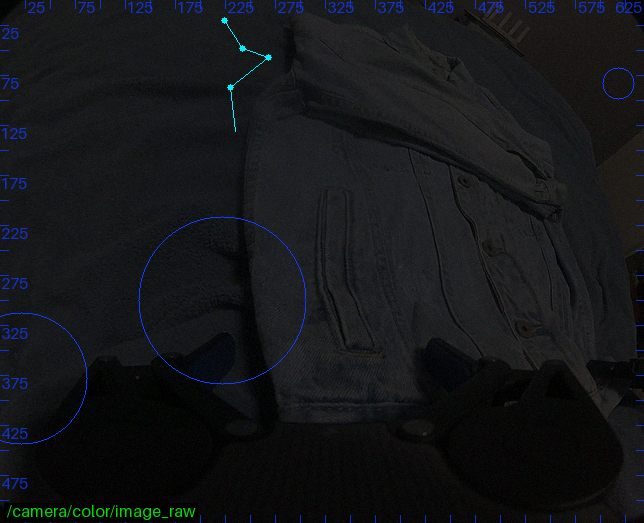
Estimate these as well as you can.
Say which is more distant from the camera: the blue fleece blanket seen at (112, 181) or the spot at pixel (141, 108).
Of the blue fleece blanket seen at (112, 181) and the spot at pixel (141, 108), the one sitting further away is the spot at pixel (141, 108).
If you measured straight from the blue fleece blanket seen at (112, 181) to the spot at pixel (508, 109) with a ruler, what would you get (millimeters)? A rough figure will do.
The distance from the blue fleece blanket seen at (112, 181) to the spot at pixel (508, 109) is 695 mm.
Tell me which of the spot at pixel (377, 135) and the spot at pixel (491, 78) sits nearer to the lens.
Between the spot at pixel (377, 135) and the spot at pixel (491, 78), the one closer to the camera is the spot at pixel (377, 135).
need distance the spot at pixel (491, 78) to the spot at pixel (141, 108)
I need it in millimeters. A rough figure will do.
Measured in 3D, the distance from the spot at pixel (491, 78) to the spot at pixel (141, 108) is 720 mm.
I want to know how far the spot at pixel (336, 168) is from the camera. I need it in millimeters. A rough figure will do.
In camera coordinates, the spot at pixel (336, 168) has a depth of 256 mm.
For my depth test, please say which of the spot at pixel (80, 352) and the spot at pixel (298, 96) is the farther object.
Of the spot at pixel (80, 352) and the spot at pixel (298, 96), the more remote from the camera is the spot at pixel (298, 96).
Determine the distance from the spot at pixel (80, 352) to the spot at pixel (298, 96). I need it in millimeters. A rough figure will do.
Between the spot at pixel (80, 352) and the spot at pixel (298, 96), the distance is 280 mm.
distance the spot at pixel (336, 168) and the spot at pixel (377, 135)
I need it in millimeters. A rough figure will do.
The Euclidean distance from the spot at pixel (336, 168) to the spot at pixel (377, 135) measures 79 mm.
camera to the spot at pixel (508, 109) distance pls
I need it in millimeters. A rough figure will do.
The photo places the spot at pixel (508, 109) at a depth of 494 mm.
